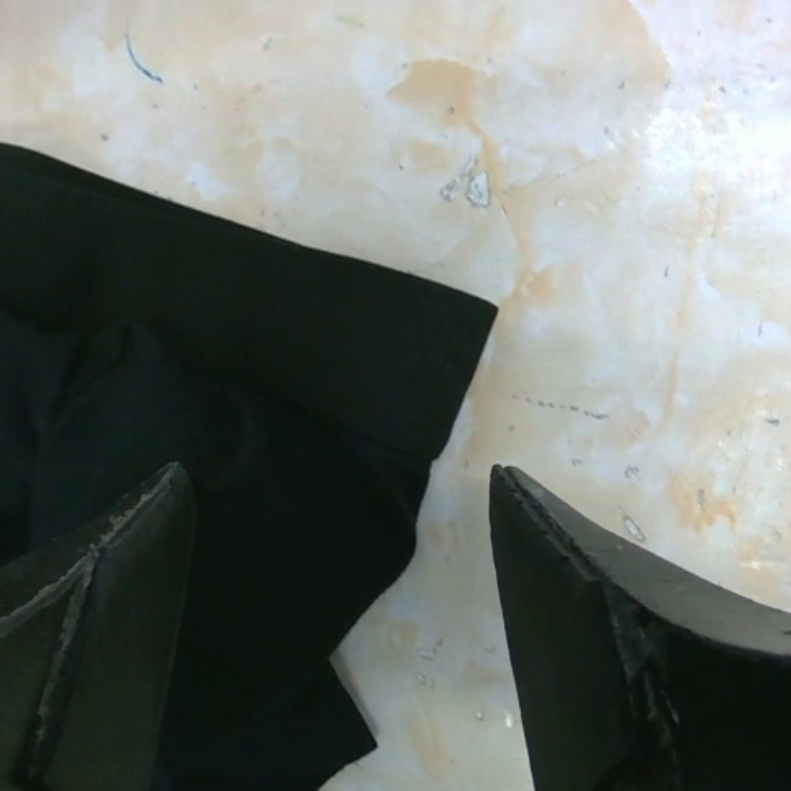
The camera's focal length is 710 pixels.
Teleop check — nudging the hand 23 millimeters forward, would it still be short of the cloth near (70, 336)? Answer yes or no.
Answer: Yes.
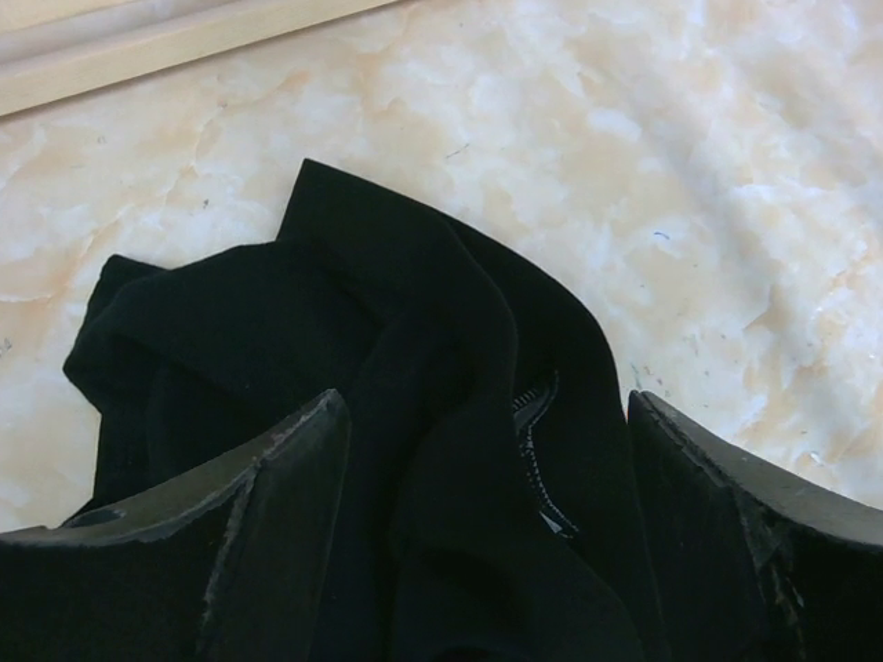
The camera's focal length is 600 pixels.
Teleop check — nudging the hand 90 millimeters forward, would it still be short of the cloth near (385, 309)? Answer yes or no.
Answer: No.
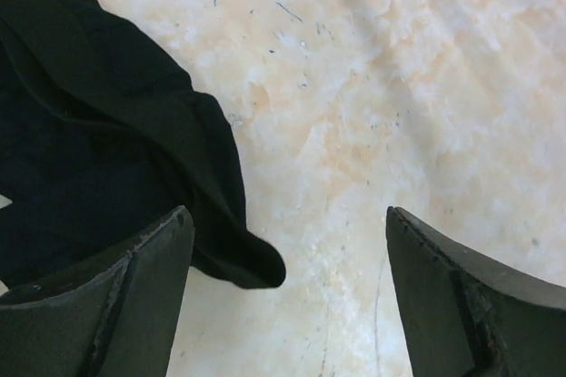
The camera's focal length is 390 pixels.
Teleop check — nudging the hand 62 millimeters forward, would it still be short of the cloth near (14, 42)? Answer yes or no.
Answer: Yes.
